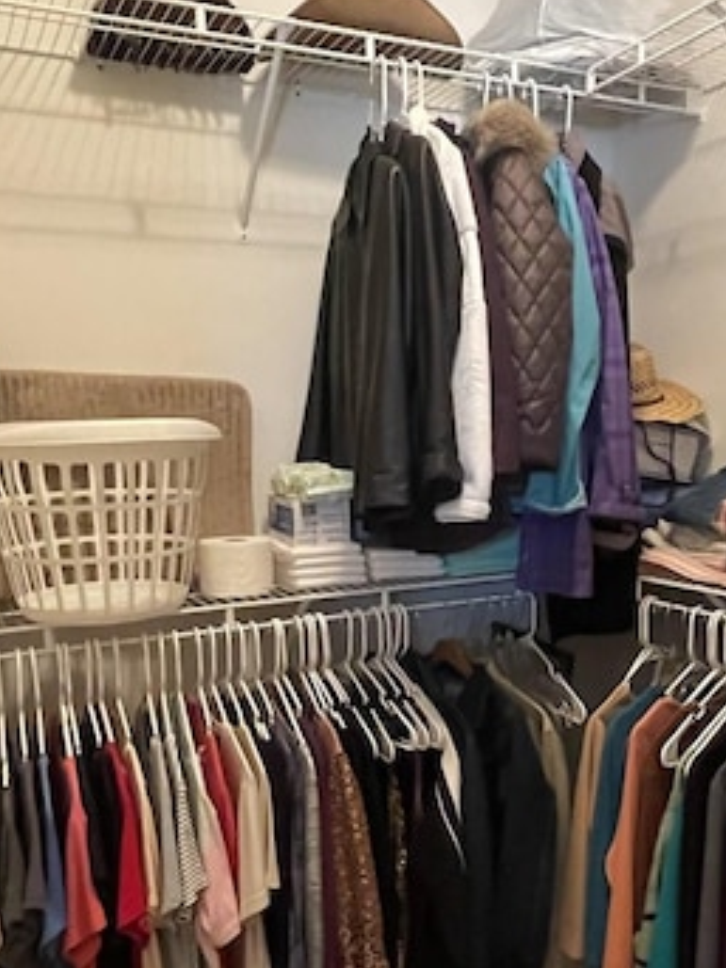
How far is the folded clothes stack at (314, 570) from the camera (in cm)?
178.3
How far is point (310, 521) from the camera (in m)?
1.80
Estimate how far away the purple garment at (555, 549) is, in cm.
173.7
